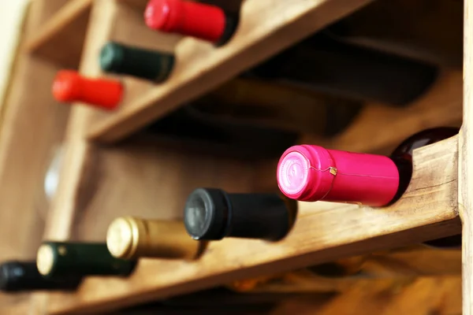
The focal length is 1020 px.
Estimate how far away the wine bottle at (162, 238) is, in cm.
78.3
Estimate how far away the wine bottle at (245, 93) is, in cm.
98.1
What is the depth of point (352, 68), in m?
0.900
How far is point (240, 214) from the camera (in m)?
0.709
